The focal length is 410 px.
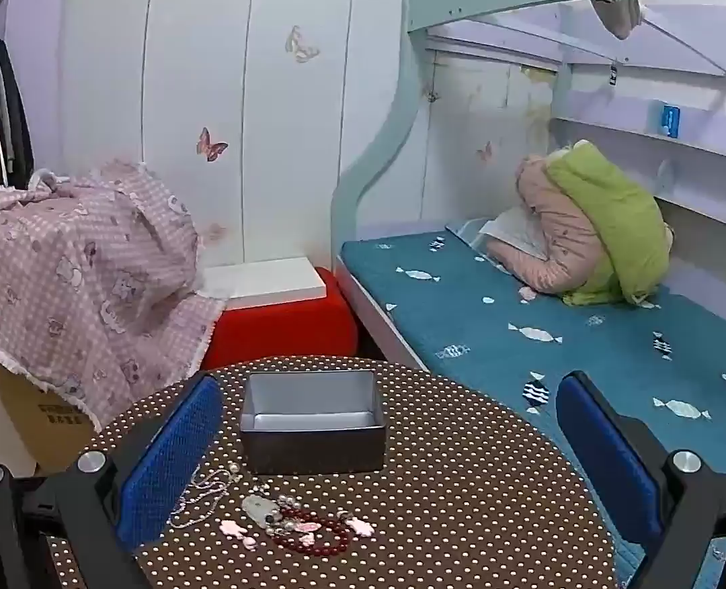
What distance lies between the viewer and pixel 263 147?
4.941ft

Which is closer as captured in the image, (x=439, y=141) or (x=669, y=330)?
(x=669, y=330)

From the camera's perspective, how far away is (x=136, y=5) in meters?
1.076

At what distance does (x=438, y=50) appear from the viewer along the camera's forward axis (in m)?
1.505

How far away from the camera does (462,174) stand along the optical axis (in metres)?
1.809

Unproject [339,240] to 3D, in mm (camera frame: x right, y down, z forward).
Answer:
(-99, -228, 1759)

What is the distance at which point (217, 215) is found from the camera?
1569 mm

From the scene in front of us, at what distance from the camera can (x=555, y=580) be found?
0.258 metres

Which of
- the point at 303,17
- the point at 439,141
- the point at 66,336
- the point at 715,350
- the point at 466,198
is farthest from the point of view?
the point at 466,198

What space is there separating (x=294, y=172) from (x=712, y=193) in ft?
5.441

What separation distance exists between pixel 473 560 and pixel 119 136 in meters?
1.639

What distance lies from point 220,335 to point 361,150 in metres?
0.912

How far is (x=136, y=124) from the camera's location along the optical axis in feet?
4.258

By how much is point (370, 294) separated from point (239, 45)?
103.8 cm

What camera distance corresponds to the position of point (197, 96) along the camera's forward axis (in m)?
1.333

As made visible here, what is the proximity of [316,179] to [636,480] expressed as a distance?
5.451 feet

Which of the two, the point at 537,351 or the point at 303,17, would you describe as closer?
the point at 537,351

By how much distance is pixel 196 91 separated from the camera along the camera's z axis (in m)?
1.323

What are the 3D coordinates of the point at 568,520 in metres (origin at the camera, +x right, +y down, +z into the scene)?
(0.185, 0.216, 0.310)

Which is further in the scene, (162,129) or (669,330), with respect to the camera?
(162,129)

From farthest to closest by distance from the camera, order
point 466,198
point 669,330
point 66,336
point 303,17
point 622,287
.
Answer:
point 466,198 > point 303,17 > point 622,287 > point 669,330 > point 66,336

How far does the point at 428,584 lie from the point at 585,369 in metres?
0.828

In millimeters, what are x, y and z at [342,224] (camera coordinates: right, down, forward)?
(-87, -293, 1729)
